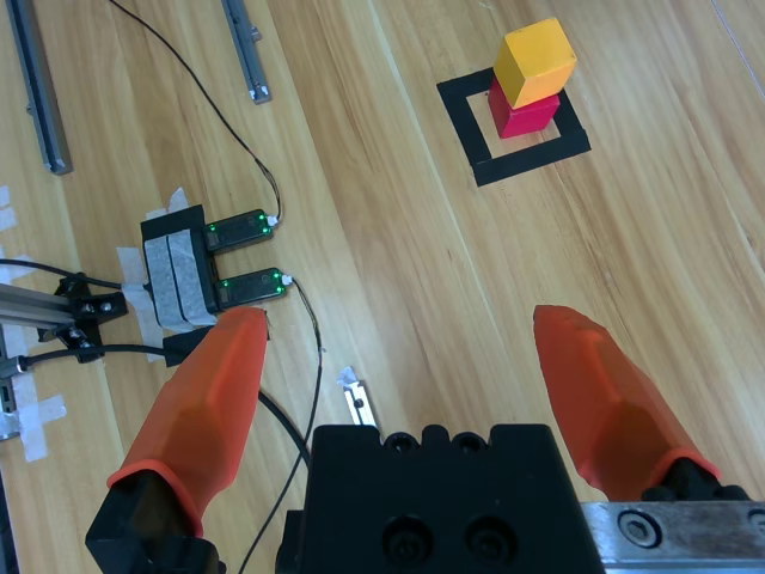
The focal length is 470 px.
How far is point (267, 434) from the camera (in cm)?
37.1
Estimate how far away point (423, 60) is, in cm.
41.4
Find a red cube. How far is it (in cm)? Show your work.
Pixel: (524, 120)
Edges: (489, 105), (549, 121)
Span in the image = sqrt((549 - 489)**2 + (121 - 105)**2) = 62 px
Actual span ~ 5.1 cm
Depth = focal length * actual span / span in the image = 470 * 5.1 / 62 = 38.7 cm
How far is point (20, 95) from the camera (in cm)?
42.6
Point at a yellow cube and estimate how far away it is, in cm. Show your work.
Pixel: (534, 65)
Edges: (518, 30), (549, 95)
Span in the image = sqrt((549 - 518)**2 + (95 - 30)**2) = 72 px
Actual span ~ 5.0 cm
Depth = focal length * actual span / span in the image = 470 * 5.0 / 72 = 32.6 cm
